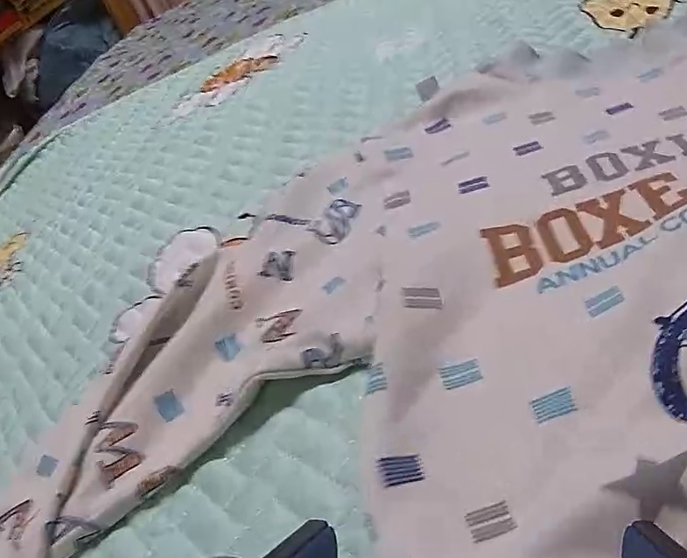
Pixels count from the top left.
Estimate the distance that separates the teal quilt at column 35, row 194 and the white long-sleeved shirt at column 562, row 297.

Approx. 653 millimeters

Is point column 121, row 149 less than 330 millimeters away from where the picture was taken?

No

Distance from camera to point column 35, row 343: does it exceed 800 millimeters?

No

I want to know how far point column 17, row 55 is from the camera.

Approx. 1960 millimeters

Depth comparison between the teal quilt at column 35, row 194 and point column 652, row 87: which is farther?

The teal quilt at column 35, row 194

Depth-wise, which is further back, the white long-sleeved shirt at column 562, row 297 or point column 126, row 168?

Point column 126, row 168

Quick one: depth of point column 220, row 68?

Approx. 723 millimeters

